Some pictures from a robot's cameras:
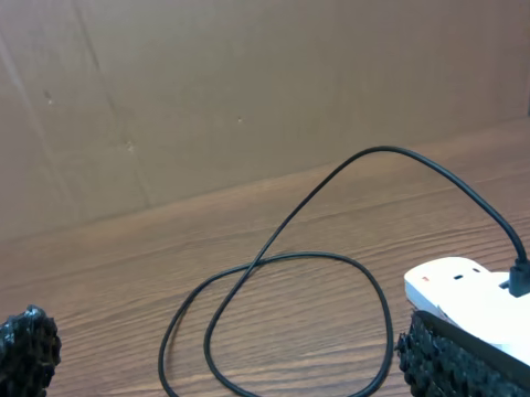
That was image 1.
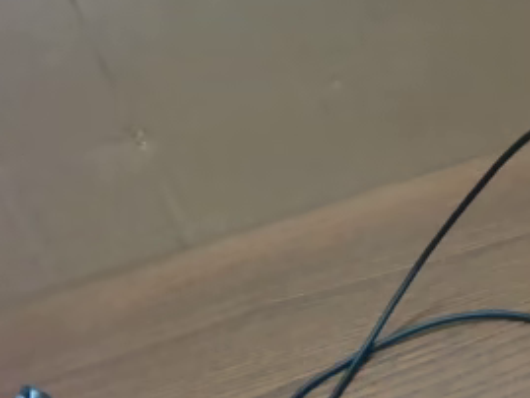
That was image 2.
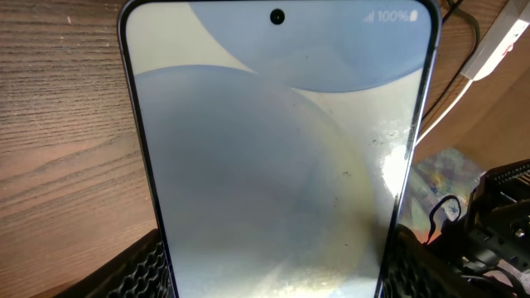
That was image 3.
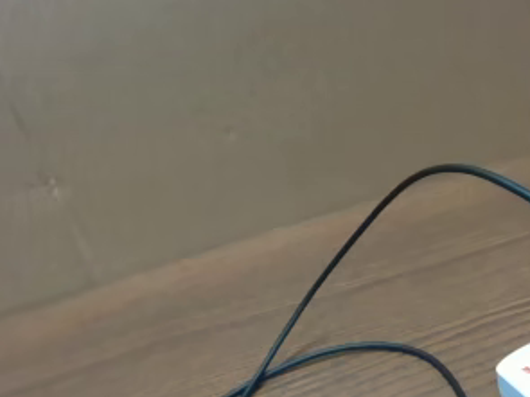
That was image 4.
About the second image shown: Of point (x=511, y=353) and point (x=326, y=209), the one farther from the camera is point (x=326, y=209).
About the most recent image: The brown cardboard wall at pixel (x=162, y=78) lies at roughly 0.586 m from the camera.
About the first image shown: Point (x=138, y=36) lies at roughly 0.528 m from the camera.
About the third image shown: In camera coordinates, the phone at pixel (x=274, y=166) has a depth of 0.078 m.
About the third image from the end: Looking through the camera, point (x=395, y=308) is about 0.442 m away.
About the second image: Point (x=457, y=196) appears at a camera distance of 0.553 m.
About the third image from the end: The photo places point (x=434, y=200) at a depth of 0.562 m.
